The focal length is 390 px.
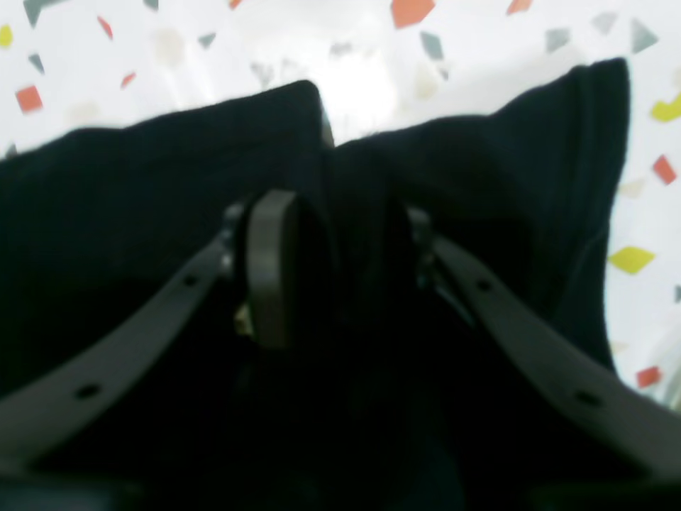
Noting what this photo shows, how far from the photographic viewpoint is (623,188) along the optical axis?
13.0 centimetres

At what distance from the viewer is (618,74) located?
0.392 feet

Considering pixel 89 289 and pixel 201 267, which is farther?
pixel 89 289

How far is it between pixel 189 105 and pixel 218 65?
17mm

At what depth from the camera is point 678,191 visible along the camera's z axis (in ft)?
0.422

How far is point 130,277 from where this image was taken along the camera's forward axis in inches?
4.96

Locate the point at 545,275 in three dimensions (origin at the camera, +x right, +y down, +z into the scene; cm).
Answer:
(6.0, 0.6, 11.5)

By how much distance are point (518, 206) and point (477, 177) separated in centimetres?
1.4

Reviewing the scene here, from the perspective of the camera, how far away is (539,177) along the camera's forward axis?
0.110 meters

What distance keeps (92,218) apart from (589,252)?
15.5 centimetres

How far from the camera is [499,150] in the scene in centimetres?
11.0

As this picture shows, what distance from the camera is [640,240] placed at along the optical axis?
13.3 centimetres

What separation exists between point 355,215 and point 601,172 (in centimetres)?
7.1

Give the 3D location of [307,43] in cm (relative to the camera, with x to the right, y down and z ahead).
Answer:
(-1.1, -7.1, 12.9)

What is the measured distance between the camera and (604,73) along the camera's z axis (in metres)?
0.119

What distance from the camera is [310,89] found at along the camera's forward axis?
129 mm

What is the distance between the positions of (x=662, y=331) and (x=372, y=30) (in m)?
0.144

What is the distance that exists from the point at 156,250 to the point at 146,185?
0.068 feet

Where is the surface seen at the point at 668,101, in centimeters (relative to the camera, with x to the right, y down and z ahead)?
(10.4, -4.9, 12.4)

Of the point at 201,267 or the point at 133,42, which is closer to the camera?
the point at 201,267
